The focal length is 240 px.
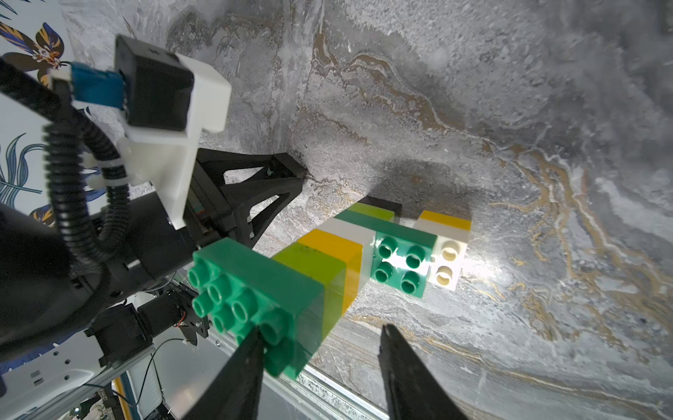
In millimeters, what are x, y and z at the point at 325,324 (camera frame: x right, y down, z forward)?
(0, 47, 98)

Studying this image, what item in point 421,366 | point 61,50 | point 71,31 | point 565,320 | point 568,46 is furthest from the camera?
point 61,50

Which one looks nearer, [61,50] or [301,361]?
[301,361]

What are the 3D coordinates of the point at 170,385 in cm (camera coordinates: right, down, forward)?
(-45.4, 49.0, 68.3)

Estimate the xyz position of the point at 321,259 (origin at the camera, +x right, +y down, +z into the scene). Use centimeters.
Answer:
(-0.2, 2.4, 11.0)

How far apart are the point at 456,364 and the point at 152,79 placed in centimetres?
27.4

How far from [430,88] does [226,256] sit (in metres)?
0.158

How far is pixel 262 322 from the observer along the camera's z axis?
0.084 m

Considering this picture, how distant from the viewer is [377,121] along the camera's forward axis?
0.183 meters

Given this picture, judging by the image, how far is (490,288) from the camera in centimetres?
16.8

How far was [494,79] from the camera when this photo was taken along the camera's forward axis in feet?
0.460

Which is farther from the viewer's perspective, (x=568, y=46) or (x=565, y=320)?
(x=565, y=320)

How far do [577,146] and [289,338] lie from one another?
0.173 m

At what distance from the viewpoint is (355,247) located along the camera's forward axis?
0.121m

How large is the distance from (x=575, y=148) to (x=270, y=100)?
0.229 m

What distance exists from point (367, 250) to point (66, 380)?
1.577 feet

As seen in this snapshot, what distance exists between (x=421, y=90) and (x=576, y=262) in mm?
136

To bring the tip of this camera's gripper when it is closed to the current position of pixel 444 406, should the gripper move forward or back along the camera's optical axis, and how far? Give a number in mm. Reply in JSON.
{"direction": "back", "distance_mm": 37}

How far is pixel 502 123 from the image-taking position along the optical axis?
0.468 feet

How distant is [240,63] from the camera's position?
0.799 ft

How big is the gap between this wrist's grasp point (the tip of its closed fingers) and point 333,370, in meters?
0.233

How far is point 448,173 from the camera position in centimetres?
16.5

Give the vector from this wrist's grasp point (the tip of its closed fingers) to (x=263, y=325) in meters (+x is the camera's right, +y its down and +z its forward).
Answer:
(-0.023, -0.011, -0.012)

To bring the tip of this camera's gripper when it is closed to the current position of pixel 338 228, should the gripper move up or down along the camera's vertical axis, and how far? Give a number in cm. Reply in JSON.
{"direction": "up", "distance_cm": 3.8}

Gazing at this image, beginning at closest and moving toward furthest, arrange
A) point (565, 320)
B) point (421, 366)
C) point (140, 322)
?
point (421, 366) < point (565, 320) < point (140, 322)

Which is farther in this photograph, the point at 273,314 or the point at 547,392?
the point at 547,392

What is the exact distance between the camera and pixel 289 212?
0.257 metres
